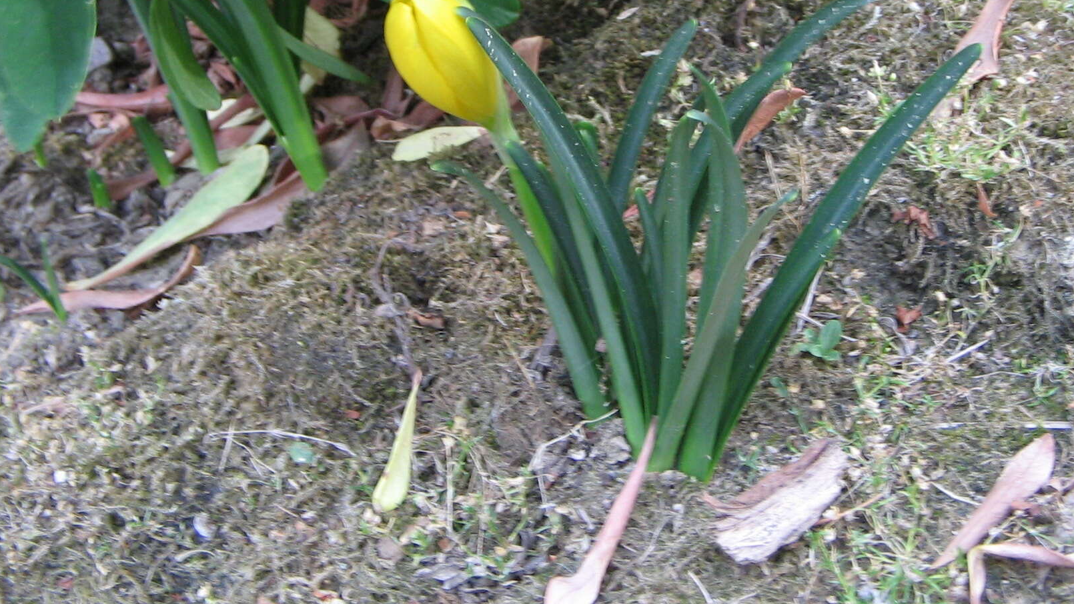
What's the z-distance of the dry brown leaf located at 602,546 from the camera? 40.0 cm.
I need to know: is the clump of green leaves located at 666,243 over 26 cm from the camera? Yes.
The point at 507,442 and the yellowing leaf located at 195,211: which of them is farther from the lens? The yellowing leaf located at 195,211.
Need depth of the point at 78,133 from the camera. 58.7 cm.
The point at 449,403 — depth? 43.5 cm.
Distance of the point at 120,77 from the lens? 60.3 cm.
what is distance between the yellowing leaf located at 195,211 and the clump of green leaves located at 666,243 22.8 cm.
